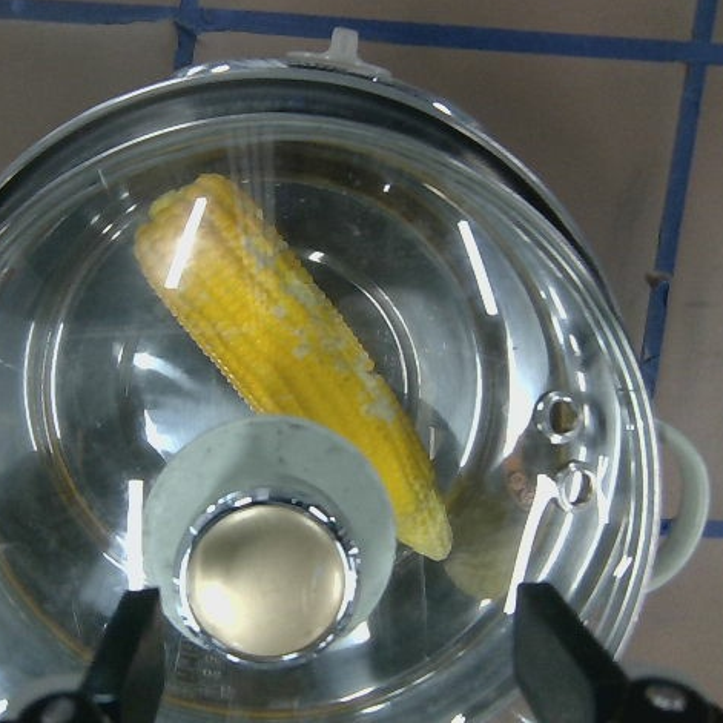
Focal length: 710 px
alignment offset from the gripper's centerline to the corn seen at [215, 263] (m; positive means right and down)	[-0.04, -0.08]
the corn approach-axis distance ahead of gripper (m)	0.10
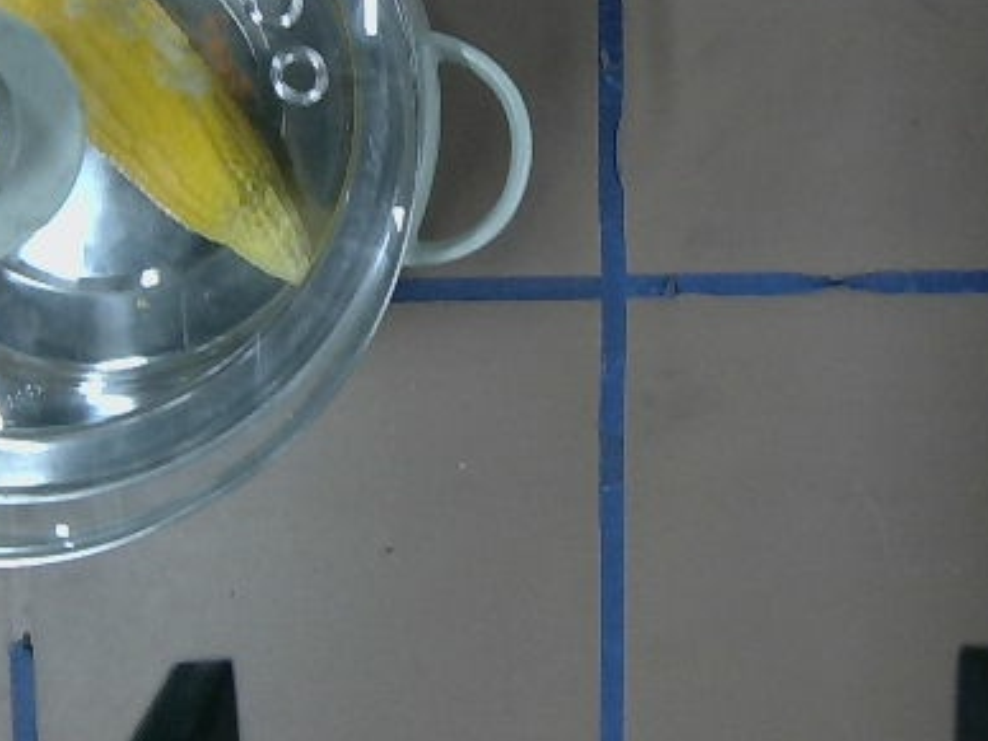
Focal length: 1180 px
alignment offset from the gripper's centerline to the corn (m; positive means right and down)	[-0.12, -0.08]
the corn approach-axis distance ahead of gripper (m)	0.23
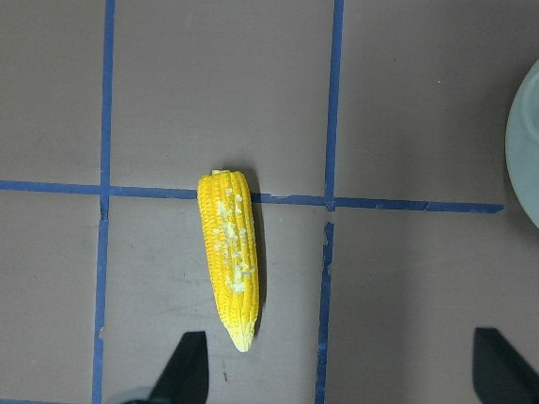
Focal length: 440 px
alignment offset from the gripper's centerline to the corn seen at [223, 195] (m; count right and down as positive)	[-0.09, -0.02]
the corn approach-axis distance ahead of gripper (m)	0.26
